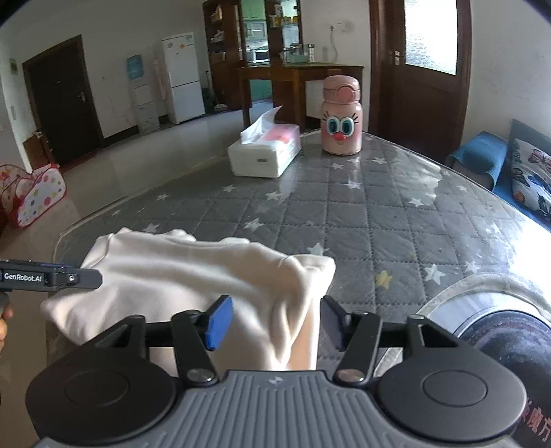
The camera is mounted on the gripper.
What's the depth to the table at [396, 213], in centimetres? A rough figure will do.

32

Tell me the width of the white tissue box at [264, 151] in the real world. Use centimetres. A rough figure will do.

9

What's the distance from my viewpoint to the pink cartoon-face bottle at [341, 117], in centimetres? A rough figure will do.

41

